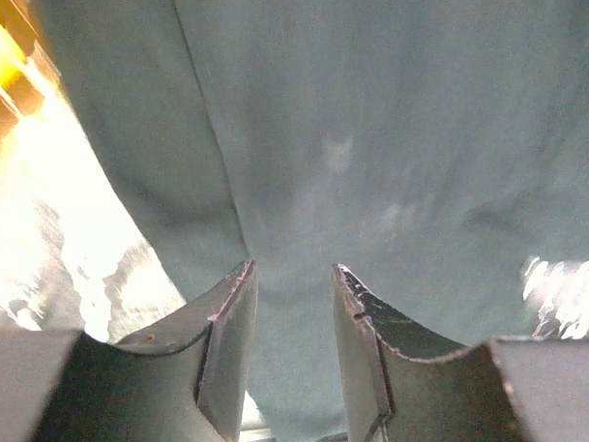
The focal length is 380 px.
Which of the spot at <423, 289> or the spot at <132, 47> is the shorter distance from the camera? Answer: The spot at <132, 47>
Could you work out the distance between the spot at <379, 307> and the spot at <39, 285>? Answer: 20 cm
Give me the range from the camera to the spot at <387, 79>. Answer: 20 cm
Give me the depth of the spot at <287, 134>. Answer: 20 cm
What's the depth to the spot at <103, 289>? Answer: 22 cm
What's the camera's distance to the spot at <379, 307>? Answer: 10 cm
